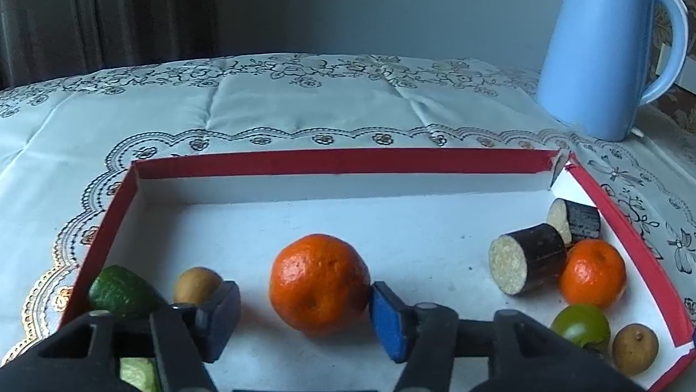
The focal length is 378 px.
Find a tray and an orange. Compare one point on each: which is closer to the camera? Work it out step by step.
Tray: at (347, 161), depth ~ 23.4 cm
Orange: at (319, 284), depth ~ 14.3 cm
Compare the depths: 14.3 < 23.4
Closer: orange
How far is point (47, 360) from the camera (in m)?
0.06
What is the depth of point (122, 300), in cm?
14.4
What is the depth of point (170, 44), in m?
1.01
